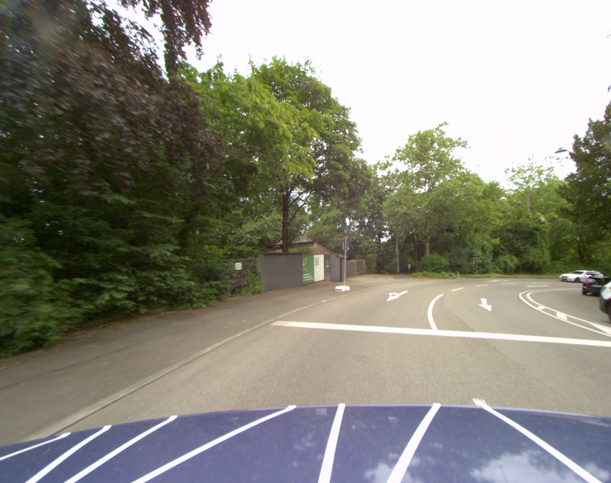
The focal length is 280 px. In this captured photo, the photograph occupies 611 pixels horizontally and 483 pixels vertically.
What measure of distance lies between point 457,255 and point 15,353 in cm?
3298

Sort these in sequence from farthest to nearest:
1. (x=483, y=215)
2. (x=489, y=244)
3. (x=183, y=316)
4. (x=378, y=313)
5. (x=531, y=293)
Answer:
(x=489, y=244) > (x=483, y=215) > (x=531, y=293) > (x=378, y=313) > (x=183, y=316)

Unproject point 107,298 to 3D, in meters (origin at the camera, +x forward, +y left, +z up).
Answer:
(6.47, 4.09, -1.24)

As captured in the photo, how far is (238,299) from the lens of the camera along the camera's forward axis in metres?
12.1

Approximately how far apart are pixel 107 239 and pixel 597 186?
24349 millimetres

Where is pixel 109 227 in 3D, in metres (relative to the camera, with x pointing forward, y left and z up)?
(6.91, 4.23, 0.27)

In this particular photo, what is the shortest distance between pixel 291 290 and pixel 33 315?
36.2 ft

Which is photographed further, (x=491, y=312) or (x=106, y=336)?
(x=491, y=312)

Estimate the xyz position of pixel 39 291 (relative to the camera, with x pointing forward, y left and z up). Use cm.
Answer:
(532, 438, -87)

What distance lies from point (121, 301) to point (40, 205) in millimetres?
2307

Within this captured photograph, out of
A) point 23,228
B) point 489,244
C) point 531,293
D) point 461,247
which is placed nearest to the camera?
point 23,228

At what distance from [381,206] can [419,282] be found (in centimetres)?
1479

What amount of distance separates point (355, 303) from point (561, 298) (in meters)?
15.4

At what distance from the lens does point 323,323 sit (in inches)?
295

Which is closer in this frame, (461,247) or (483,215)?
(483,215)

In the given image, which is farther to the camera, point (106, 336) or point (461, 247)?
point (461, 247)

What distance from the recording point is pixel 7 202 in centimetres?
578

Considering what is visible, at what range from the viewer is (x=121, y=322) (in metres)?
7.20

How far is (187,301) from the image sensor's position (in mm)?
9150

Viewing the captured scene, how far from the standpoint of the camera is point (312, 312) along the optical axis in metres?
9.15

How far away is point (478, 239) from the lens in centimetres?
3292

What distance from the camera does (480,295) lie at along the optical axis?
15.9 meters

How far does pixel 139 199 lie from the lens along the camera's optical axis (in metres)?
8.02
